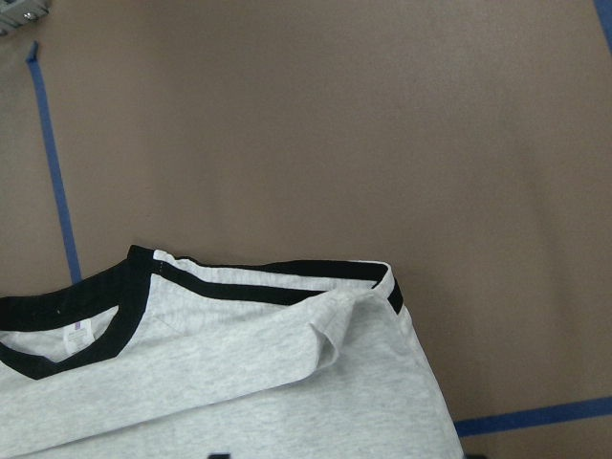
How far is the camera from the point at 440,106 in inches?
10.96

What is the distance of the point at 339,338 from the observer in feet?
0.93

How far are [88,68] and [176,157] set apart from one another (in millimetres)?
110

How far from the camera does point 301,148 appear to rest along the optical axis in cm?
29.8

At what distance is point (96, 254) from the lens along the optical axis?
340mm

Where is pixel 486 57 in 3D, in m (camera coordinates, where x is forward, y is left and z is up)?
(0.273, -0.111, 0.105)

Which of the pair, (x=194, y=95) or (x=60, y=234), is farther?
(x=60, y=234)

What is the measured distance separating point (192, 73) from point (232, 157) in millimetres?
72

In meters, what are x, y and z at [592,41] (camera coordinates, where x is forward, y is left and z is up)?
(0.258, -0.167, 0.110)

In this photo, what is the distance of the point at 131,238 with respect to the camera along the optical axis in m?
0.33

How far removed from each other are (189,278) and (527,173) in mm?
233

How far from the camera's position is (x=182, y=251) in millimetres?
322

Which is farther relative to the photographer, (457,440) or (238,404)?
(238,404)

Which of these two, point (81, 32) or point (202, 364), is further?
point (81, 32)

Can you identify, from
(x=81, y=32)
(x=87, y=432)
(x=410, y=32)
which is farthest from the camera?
(x=81, y=32)

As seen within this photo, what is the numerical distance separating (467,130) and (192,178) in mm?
190

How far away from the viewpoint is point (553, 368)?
0.26 metres

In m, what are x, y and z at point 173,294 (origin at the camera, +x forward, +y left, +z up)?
(0.321, 0.097, -0.048)

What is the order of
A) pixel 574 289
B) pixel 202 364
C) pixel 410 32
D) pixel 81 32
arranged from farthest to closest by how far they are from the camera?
pixel 81 32 → pixel 202 364 → pixel 410 32 → pixel 574 289

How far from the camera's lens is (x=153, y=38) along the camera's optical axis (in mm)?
336

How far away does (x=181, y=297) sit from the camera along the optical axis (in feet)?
1.05

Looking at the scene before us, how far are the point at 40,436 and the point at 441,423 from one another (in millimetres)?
301

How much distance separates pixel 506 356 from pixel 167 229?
9.49 inches
